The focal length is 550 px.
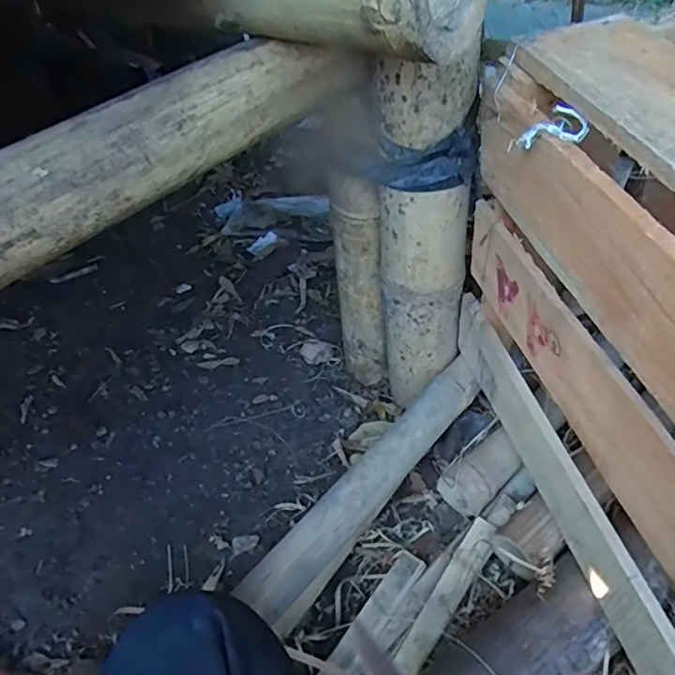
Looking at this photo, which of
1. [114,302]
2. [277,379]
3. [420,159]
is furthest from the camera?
[114,302]

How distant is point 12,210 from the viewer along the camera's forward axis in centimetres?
30.7

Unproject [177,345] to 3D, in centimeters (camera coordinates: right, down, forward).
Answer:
(-24.3, 1.2, 83.3)

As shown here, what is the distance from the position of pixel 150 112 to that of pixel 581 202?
0.27 metres

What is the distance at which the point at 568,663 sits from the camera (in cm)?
43.7

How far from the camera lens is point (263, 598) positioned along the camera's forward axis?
48.1 cm

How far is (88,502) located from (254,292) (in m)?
0.41

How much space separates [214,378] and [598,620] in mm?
538

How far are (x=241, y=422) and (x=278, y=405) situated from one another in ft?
0.18

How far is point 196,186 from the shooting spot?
117.6 cm

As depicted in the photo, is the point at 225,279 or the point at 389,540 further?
the point at 225,279

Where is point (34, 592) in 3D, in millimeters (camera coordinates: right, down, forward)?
(-322, 270, 582)

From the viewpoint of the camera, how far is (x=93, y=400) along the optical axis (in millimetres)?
762

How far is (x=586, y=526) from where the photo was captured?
0.43m

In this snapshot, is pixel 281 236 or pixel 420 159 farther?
pixel 281 236

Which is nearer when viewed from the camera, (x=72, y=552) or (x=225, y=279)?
(x=72, y=552)

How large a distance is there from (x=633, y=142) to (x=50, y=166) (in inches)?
12.61

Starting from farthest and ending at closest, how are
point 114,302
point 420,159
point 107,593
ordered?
point 114,302
point 107,593
point 420,159

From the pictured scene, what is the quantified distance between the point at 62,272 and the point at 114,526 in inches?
20.66

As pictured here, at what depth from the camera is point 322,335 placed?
2.649 ft

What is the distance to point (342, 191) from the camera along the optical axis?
1.795 feet

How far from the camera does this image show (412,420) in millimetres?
585

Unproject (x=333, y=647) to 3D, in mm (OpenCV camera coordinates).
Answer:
(-4, 293, 518)
